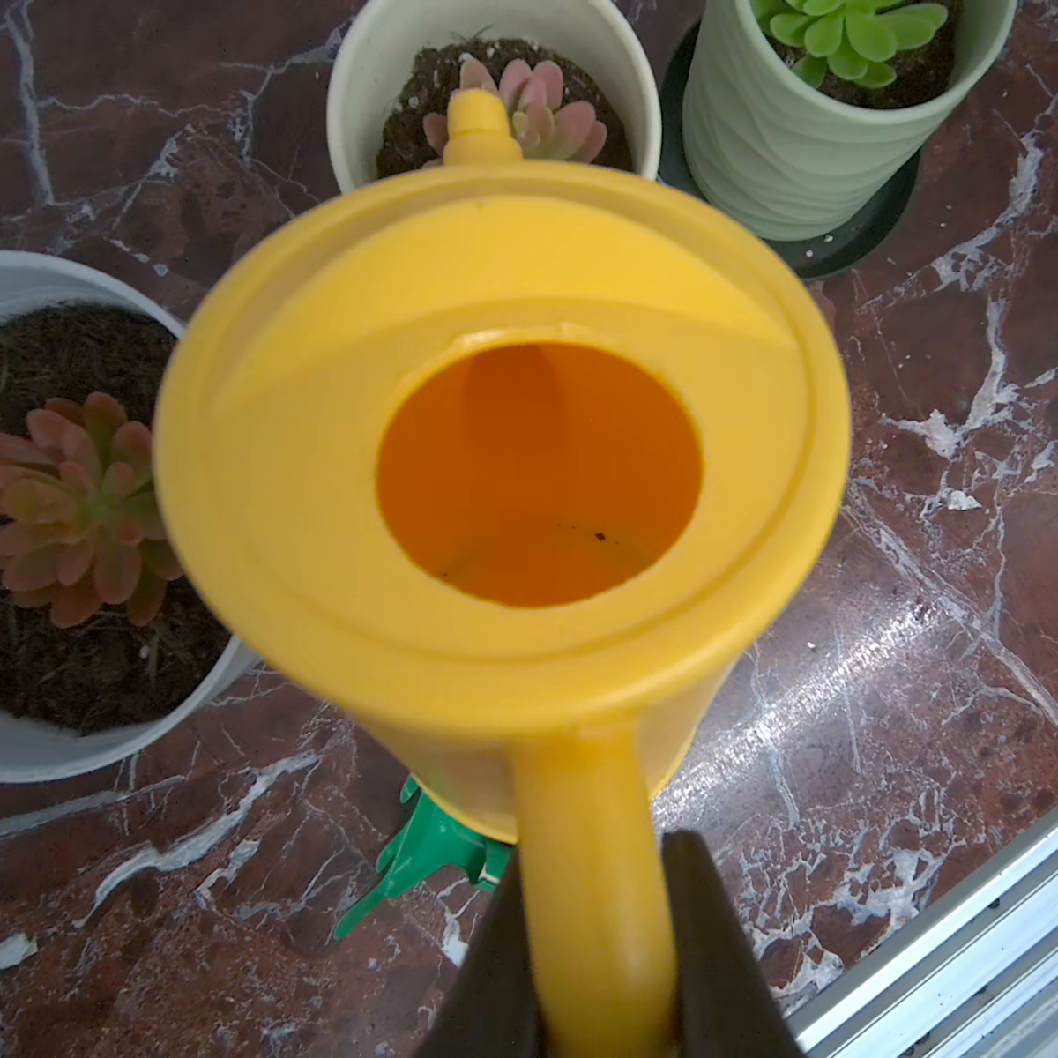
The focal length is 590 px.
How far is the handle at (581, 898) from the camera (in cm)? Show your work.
Physical size: about 1.4 cm
Endpoints: (524, 906), (664, 887)
Apparent size = sqrt((664 - 524)^2 + (906 - 887)^2) = 141 px
Distance = focal length * physical size / apparent size = 590 * 1.4 / 141 = 5.9 cm
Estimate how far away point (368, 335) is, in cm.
7.8
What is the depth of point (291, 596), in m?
0.063
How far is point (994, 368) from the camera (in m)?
0.302
